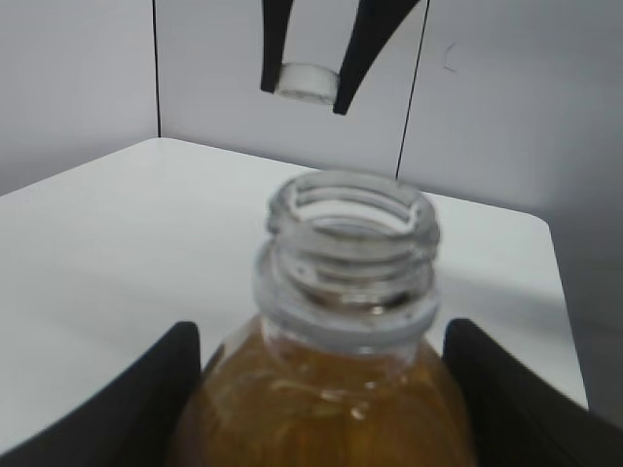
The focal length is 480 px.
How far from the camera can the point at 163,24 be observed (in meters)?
0.68

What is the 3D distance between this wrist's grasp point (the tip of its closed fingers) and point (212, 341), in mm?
242

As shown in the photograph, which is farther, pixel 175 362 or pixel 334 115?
pixel 334 115

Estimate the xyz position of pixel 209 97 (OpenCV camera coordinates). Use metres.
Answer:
(-0.148, -0.175, 0.699)

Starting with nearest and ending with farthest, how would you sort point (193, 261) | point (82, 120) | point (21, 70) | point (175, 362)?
point (175, 362) → point (193, 261) → point (21, 70) → point (82, 120)

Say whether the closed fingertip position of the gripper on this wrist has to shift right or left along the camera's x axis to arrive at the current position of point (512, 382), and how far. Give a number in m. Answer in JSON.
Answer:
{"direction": "right", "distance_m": 0.034}

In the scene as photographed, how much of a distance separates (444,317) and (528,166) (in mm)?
297

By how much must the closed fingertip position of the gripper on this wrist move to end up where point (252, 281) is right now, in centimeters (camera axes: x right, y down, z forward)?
(-5.2, 1.8, 28.0)

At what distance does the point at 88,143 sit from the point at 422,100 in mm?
447

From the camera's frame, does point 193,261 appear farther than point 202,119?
No

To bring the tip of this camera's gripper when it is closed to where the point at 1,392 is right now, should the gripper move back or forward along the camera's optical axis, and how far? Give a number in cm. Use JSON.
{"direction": "forward", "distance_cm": 16.8}

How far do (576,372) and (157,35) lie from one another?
65.1cm

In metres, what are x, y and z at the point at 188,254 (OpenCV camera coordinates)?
(-0.114, 0.034, 0.443)

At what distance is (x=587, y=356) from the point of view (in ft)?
2.17

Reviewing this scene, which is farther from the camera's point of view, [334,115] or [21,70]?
[334,115]

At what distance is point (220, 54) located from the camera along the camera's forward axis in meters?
0.67

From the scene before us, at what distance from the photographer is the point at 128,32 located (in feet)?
2.15

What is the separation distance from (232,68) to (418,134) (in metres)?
0.27

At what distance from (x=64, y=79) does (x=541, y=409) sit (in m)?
0.65

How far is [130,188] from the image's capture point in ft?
1.82

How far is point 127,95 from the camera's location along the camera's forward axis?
0.68 meters

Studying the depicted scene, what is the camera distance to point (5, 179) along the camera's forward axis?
1.840ft

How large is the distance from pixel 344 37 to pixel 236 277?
358mm

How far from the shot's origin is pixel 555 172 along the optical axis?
59.3 centimetres

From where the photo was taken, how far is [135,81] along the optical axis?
68.7 cm

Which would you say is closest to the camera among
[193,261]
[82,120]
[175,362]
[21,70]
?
[175,362]

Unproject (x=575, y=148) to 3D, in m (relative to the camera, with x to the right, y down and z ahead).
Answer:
(0.315, -0.083, 0.576)
